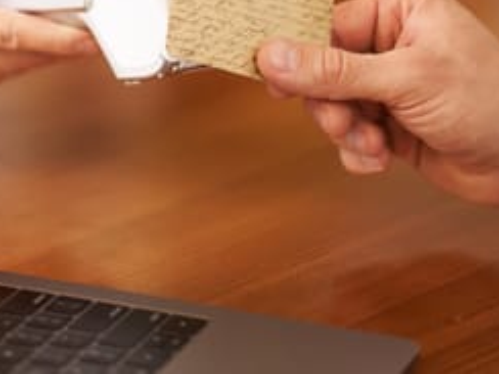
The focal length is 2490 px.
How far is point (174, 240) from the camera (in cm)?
136.4
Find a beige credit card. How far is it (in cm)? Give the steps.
Pixel: (240, 11)
Opposite edges: (170, 9), (330, 15)
Apparent size = sqrt((330 - 170)^2 + (15 - 9)^2) = 160 px
True size ≈ 8.2 cm
Depth = focal length * true size / apparent size = 2490 * 8.2 / 160 = 127.6 cm
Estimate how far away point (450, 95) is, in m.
1.313
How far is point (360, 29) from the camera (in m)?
1.382
